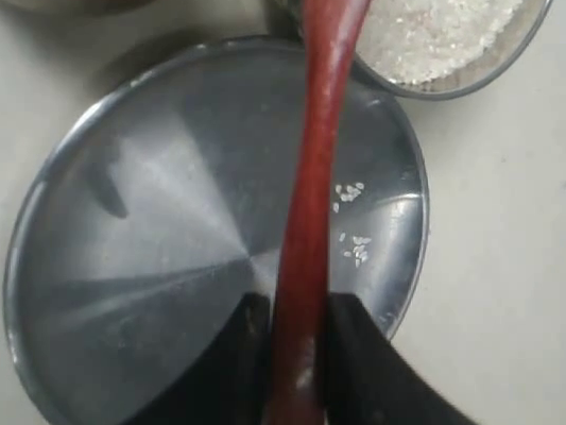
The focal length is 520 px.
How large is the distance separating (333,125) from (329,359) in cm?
4.8

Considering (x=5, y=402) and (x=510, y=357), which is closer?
(x=5, y=402)

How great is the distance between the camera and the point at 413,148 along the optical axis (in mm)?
262

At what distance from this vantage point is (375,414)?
72 millimetres

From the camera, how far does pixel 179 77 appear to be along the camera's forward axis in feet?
0.65

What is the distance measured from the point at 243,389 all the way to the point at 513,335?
0.38 m

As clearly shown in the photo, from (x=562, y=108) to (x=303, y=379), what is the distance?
1.080 ft

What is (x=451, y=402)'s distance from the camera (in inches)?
15.01

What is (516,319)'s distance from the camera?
39.7 cm

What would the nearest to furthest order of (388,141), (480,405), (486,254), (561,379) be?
(388,141), (486,254), (480,405), (561,379)

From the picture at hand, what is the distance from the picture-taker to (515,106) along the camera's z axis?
32.6cm

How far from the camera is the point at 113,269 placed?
0.708ft

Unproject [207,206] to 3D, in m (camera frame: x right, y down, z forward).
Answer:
(-0.033, -0.003, 0.230)

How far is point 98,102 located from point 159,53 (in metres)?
0.04

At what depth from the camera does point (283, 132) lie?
0.24 metres

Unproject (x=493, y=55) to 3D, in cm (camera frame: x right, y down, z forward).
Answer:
(8.8, -6.6, 21.6)

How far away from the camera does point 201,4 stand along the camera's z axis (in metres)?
0.20

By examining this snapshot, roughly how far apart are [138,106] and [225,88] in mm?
37

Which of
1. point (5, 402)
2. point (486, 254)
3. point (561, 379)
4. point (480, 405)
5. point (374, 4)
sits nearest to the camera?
point (374, 4)

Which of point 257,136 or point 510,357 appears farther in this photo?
point 510,357

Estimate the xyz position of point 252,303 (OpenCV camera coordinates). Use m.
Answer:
(-0.006, 0.019, 0.110)

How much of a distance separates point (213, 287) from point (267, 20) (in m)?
0.12

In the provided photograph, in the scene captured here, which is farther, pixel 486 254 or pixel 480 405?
pixel 480 405
